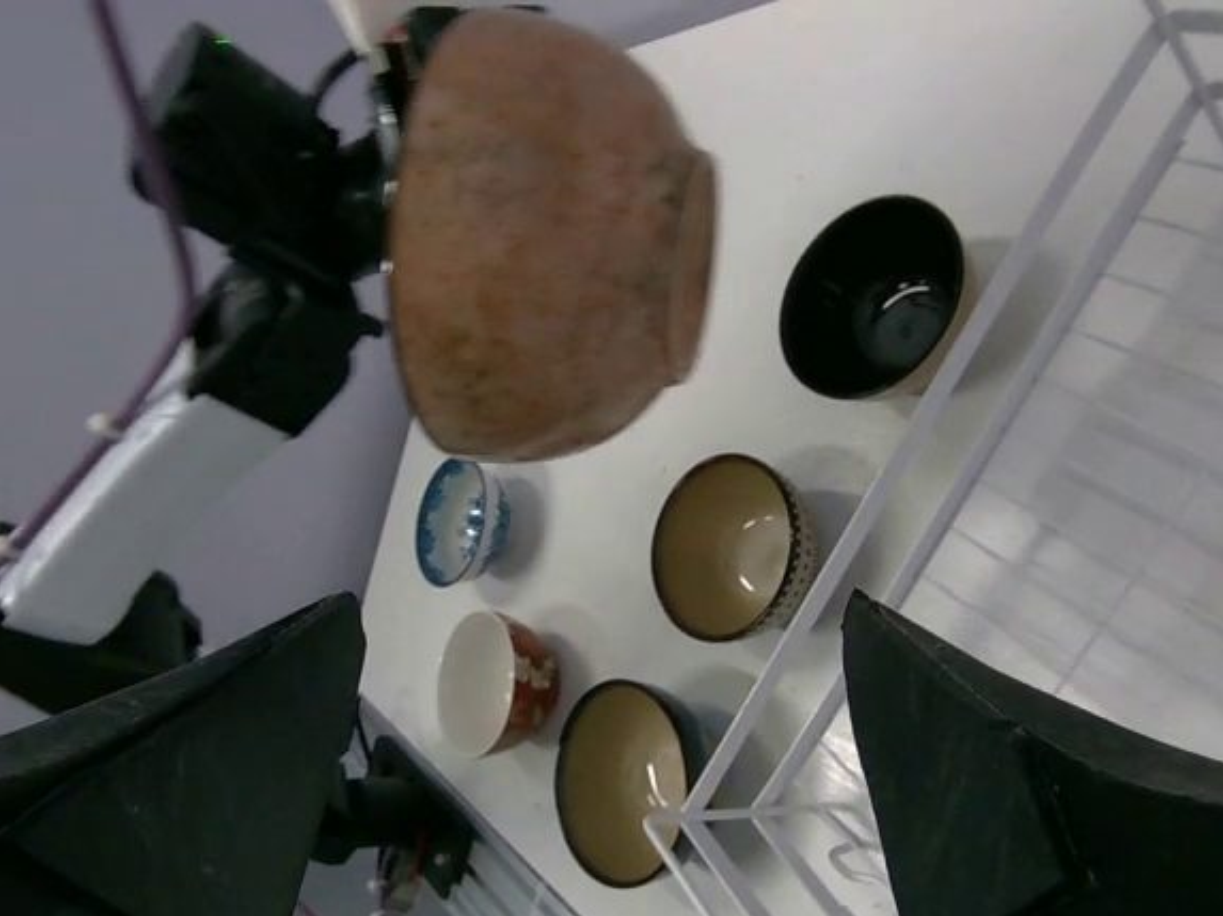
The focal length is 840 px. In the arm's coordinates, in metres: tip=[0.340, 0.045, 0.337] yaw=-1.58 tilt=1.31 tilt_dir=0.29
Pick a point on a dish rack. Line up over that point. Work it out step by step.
Dish rack: pixel (1104, 556)
Spot straight below the gripper: (1190, 706)
Offset right in the image ≈ -0.024 m
Offset up in the image ≈ 0.070 m
Image right, in the arm's axes = (cos(yaw), sin(yaw)) = (cos(-1.58), sin(-1.58)) = (-0.009, -1.000)
Image up, in the arm's axes = (-sin(yaw), cos(yaw)) = (1.000, -0.009)
Move = offset right × image right + offset up × image up = -0.024 × (-0.009, -1.000) + 0.070 × (1.000, -0.009) = (0.070, 0.023) m
Goal = tip + move = (0.340, 0.045) + (0.070, 0.023) = (0.410, 0.068) m
Length of the move = √(0.070² + 0.023²) = 0.074 m
Lined up before the move (within 0.02 m)? 0.074 ≥ 0.02, so no
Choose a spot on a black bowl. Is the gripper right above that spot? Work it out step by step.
Black bowl: pixel (871, 310)
Spot straight below the gripper: (1190, 706)
Offset right in the image ≈ -0.119 m
Offset up in the image ≈ 0.232 m
Image right, in the arm's axes = (cos(yaw), sin(yaw)) = (cos(-1.58), sin(-1.58)) = (-0.009, -1.000)
Image up, in the arm's axes = (-sin(yaw), cos(yaw)) = (1.000, -0.009)
Move = offset right × image right + offset up × image up = -0.119 × (-0.009, -1.000) + 0.232 × (1.000, -0.009) = (0.233, 0.117) m
Goal = tip + move = (0.340, 0.045) + (0.233, 0.117) = (0.573, 0.162) m
Length of the move = √(0.233² + 0.117²) = 0.261 m
Lined up (within 0.02 m)? 0.261 ≥ 0.02, so no
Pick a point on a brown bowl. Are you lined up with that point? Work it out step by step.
Brown bowl: pixel (733, 549)
Spot straight below the gripper: (1190, 706)
Offset right in the image ≈ -0.239 m
Offset up in the image ≈ 0.111 m
Image right, in the arm's axes = (cos(yaw), sin(yaw)) = (cos(-1.58), sin(-1.58)) = (-0.009, -1.000)
Image up, in the arm's axes = (-sin(yaw), cos(yaw)) = (1.000, -0.009)
Move = offset right × image right + offset up × image up = -0.239 × (-0.009, -1.000) + 0.111 × (1.000, -0.009) = (0.113, 0.238) m
Goal = tip + move = (0.340, 0.045) + (0.113, 0.238) = (0.453, 0.283) m
Length of the move = √(0.113² + 0.238²) = 0.263 m
Lined up (within 0.02 m)? 0.263 ≥ 0.02, so no
